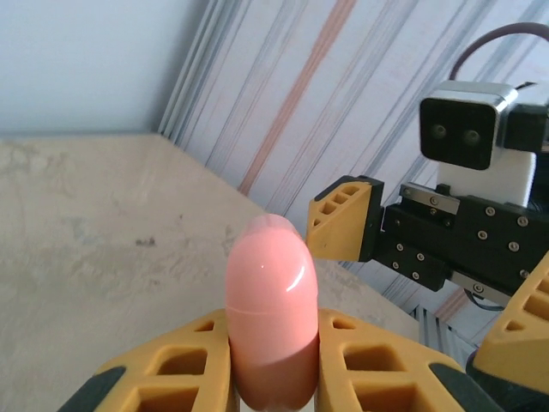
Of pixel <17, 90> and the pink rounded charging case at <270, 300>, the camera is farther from pixel <17, 90>.
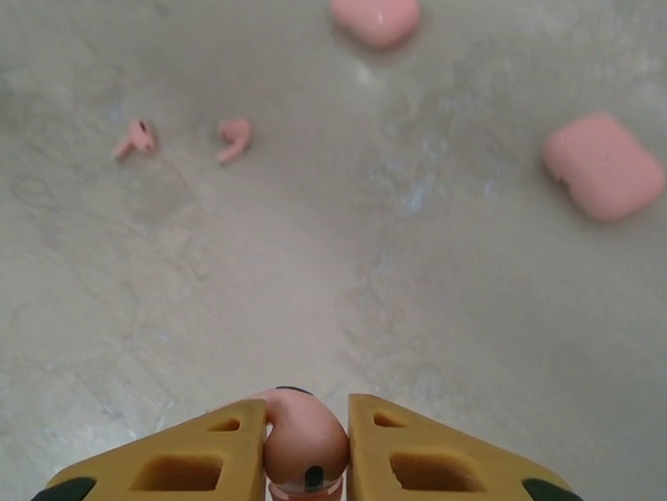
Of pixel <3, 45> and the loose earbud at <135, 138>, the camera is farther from pixel <3, 45>.
